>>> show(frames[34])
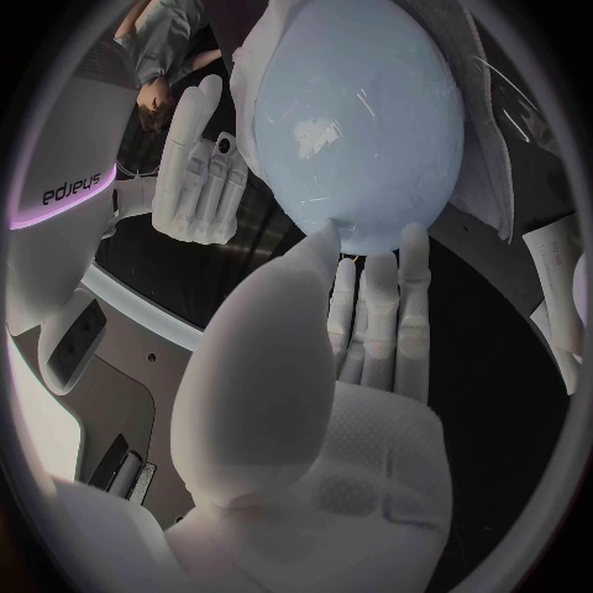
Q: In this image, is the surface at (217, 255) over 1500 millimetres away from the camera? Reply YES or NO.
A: NO
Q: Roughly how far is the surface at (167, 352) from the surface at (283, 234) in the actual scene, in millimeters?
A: ~1164 millimetres
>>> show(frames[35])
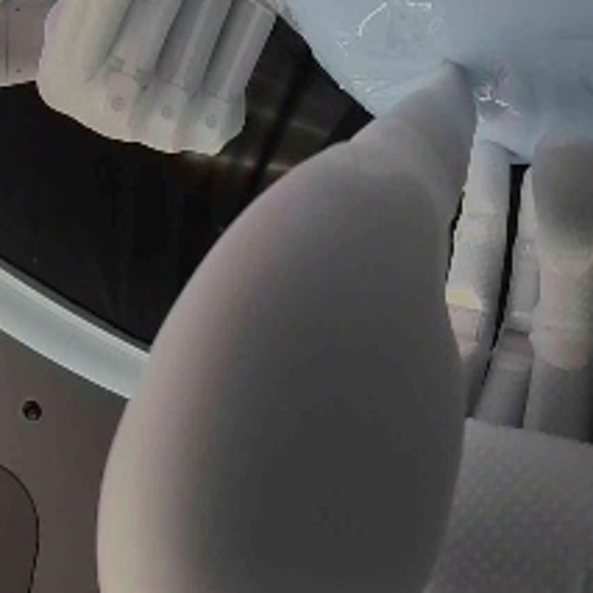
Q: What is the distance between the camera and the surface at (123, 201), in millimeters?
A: ~1188 millimetres
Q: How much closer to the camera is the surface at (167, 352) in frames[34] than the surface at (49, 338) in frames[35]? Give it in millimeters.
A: 244 millimetres
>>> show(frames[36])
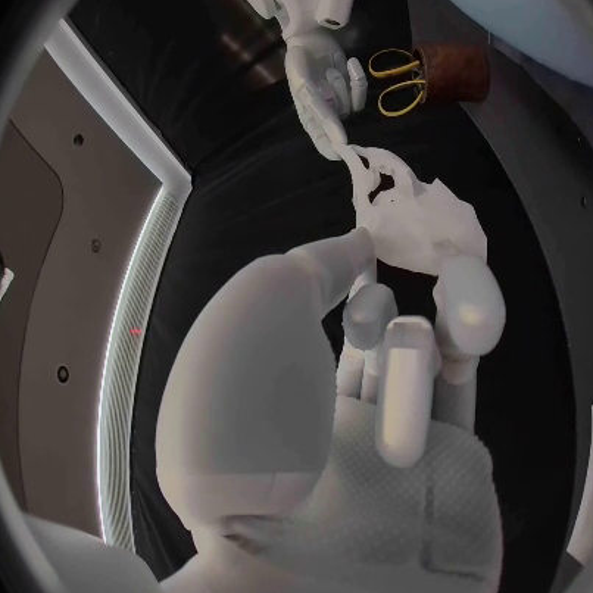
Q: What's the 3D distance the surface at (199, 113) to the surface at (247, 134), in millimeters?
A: ~313 millimetres
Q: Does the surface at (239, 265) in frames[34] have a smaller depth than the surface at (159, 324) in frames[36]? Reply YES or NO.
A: NO
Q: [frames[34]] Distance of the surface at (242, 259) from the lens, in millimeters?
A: ~1144 millimetres
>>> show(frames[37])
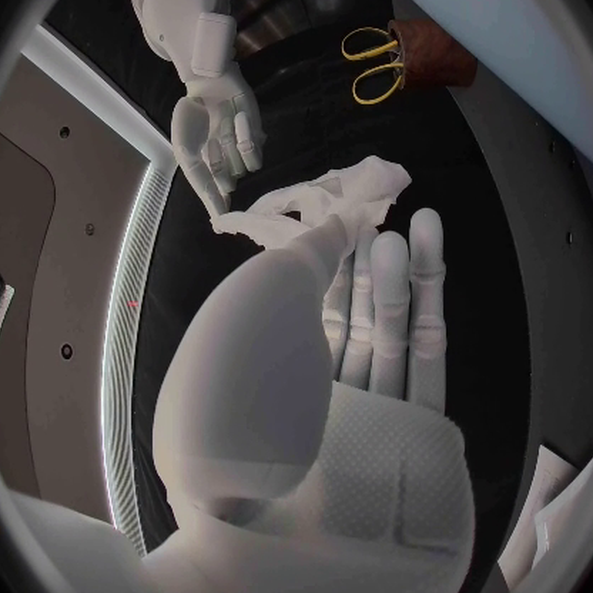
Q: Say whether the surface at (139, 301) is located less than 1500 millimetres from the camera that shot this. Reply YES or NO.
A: YES
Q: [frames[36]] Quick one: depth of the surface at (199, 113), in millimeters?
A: ~907 millimetres
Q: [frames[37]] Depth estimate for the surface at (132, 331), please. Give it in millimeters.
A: ~933 millimetres
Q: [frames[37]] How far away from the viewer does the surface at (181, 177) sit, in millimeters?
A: ~1015 millimetres
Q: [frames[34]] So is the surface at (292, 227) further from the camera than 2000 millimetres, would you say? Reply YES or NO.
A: NO
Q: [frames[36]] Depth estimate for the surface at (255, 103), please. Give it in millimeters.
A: ~858 millimetres
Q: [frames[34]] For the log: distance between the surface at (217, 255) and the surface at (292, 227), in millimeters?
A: ~551 millimetres
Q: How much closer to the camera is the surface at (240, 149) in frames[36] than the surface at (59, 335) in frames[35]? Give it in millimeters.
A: 327 millimetres
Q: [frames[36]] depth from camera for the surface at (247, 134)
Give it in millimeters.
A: ~994 millimetres
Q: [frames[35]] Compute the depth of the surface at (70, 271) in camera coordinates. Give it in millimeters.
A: ~1332 millimetres
